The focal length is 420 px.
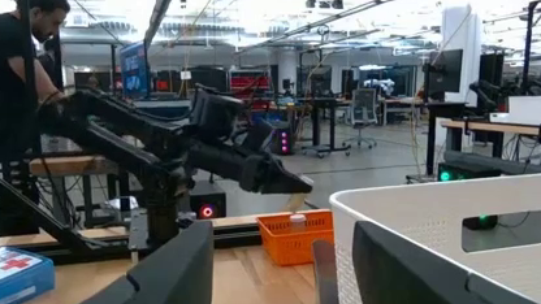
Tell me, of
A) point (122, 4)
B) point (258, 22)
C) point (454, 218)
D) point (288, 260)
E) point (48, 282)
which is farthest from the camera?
point (258, 22)

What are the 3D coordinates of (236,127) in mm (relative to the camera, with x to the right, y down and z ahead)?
(-61, -41, 731)

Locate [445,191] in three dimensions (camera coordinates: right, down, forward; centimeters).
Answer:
(11.7, 2.7, 28.7)

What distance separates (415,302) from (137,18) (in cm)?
564.1

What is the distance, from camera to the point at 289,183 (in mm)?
707

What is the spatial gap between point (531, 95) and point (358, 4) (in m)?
3.079

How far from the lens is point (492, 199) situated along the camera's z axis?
0.971ft

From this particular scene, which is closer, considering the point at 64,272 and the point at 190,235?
the point at 190,235

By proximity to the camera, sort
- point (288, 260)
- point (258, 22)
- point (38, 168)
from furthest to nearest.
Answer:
point (258, 22), point (38, 168), point (288, 260)

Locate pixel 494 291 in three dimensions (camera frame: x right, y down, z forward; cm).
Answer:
(3.6, 2.3, 6.9)

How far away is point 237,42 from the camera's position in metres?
5.801

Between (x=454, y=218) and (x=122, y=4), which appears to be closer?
(x=454, y=218)

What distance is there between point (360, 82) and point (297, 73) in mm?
944

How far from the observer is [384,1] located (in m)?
5.851

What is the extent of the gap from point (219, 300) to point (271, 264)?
145 millimetres

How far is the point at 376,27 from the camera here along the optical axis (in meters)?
6.075

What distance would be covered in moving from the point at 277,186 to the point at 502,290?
0.627 metres

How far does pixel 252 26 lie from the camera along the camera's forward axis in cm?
579.7

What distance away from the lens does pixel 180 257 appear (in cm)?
8.1

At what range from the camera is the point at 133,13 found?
16.961 feet

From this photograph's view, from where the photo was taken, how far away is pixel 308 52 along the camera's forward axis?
6.147 metres

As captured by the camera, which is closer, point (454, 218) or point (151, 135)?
point (454, 218)

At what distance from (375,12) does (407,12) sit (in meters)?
0.433
